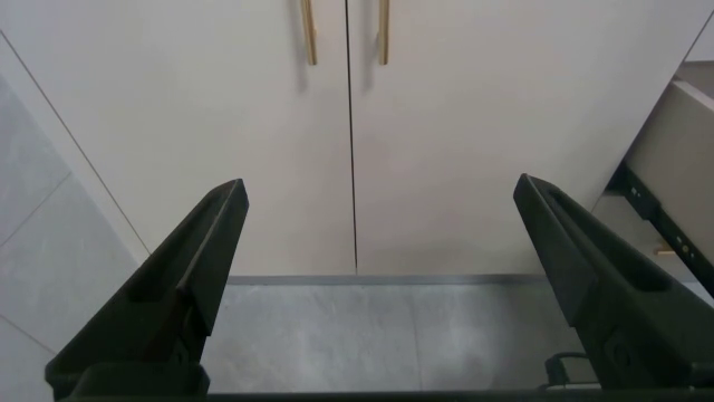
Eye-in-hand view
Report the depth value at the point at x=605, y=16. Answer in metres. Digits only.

0.389

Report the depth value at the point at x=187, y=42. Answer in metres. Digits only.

0.406

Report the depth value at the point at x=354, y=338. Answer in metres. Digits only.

0.792

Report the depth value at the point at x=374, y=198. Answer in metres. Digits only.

0.592

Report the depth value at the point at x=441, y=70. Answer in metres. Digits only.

0.434

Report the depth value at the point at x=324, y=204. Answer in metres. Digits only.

0.605

